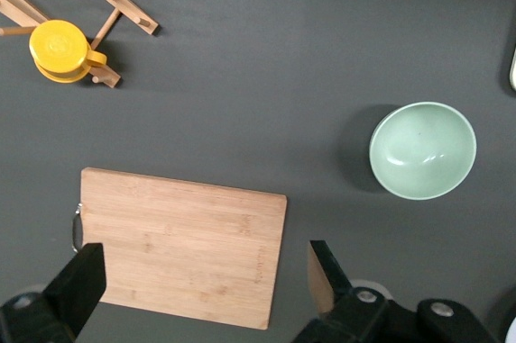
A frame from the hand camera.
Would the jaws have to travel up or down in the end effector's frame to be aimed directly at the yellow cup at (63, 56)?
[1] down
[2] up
[2] up

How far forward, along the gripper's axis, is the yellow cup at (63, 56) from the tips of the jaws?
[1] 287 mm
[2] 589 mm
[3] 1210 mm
[1] 287 mm

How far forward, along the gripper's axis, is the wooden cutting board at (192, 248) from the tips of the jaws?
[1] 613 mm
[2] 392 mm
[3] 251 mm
[2] 392 mm

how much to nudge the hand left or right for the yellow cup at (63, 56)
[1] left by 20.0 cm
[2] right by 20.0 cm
[1] left by 20.0 cm

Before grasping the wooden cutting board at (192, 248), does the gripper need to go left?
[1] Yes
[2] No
[1] Yes

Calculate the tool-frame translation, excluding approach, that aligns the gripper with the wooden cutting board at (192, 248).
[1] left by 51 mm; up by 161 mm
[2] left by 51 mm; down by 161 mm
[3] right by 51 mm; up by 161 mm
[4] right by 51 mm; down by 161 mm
[2] left by 51 mm; down by 161 mm

